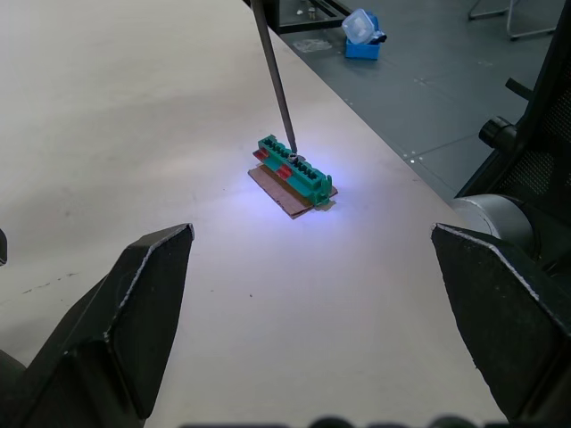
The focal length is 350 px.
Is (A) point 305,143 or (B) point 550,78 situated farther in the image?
(B) point 550,78

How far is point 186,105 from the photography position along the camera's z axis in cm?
24.8

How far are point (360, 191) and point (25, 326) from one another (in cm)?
16.2

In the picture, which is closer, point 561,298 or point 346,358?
point 561,298

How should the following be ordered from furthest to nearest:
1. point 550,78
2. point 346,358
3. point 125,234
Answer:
1. point 550,78
2. point 125,234
3. point 346,358

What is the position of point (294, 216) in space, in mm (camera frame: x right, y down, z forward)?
(5, 2, 175)

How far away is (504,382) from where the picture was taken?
7.0cm

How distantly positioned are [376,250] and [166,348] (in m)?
0.107

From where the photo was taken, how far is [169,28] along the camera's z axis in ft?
1.135

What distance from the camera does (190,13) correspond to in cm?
37.0

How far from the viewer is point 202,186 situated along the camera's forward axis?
0.192 metres

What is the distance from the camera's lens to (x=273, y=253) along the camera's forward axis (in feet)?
0.529

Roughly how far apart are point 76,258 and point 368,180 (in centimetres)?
15.0

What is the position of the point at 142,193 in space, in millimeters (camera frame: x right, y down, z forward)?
(-78, -11, 191)

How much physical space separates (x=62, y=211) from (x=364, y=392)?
17.0 centimetres

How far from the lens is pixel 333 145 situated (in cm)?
21.2

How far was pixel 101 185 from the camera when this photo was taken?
196mm

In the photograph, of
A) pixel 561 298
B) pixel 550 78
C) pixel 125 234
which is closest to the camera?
pixel 561 298

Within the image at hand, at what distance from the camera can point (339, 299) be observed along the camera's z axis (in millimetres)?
145

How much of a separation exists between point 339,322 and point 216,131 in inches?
5.71

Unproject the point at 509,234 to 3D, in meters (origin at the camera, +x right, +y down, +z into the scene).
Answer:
(0.187, 0.019, 0.290)

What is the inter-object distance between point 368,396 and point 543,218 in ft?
0.849
